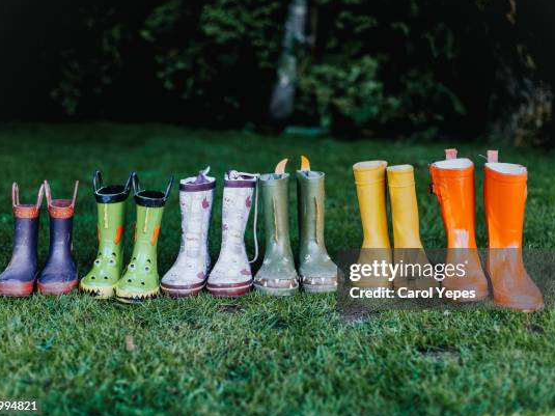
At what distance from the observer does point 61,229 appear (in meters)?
2.85

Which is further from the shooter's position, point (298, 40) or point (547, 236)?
point (298, 40)

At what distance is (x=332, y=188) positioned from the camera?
4.86 m

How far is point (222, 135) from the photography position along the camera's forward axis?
8.04 meters

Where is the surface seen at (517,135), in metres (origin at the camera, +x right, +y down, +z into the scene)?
(2.33, -0.71, 6.43)

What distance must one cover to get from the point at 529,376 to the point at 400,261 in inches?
31.4

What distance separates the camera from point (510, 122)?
21.4ft

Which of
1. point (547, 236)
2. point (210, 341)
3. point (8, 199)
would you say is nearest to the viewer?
point (210, 341)

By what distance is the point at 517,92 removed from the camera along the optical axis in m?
6.36

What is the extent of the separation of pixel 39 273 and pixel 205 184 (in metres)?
0.82

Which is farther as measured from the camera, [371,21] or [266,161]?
[371,21]

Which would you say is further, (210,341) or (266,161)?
(266,161)

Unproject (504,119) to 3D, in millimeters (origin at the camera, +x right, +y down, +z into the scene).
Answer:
(2282, -886, 6636)

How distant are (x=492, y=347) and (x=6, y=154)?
5.40 m

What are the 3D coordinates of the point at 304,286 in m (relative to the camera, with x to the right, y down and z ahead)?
(0.11, 0.33, 2.79)

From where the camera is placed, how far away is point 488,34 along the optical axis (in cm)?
646

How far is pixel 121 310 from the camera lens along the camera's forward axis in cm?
262

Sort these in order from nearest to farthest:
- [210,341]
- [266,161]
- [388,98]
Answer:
1. [210,341]
2. [266,161]
3. [388,98]

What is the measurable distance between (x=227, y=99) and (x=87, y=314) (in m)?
6.18

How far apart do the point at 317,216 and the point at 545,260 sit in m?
1.11

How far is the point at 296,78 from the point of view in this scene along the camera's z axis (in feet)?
25.8

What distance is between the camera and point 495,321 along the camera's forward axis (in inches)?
96.8

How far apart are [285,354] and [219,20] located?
6154 millimetres
